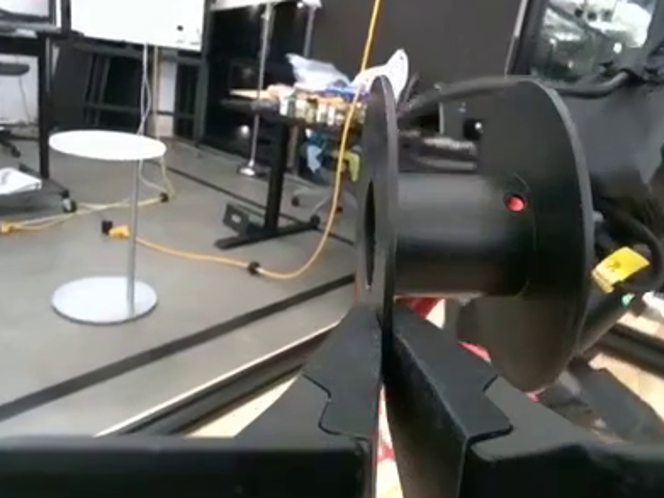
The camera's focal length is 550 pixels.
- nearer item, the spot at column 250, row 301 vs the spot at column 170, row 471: the spot at column 170, row 471
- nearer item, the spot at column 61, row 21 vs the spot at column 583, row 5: the spot at column 61, row 21
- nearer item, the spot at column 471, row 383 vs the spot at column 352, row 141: the spot at column 471, row 383
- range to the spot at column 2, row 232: 9.0 ft
